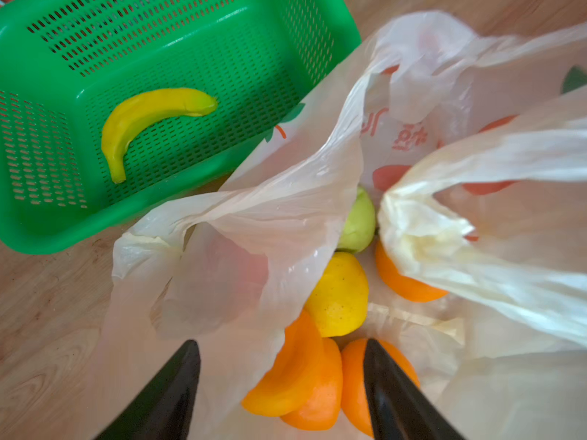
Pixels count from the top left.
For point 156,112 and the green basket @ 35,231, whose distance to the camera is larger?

Point 156,112.

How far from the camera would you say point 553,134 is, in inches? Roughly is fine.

3 inches.

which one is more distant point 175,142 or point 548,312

Point 175,142.

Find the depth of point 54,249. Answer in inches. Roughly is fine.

8 inches.

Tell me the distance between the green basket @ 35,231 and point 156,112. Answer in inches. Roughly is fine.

7 inches.

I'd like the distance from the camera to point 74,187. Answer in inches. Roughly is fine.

11 inches.

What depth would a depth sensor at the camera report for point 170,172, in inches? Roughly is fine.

12 inches.

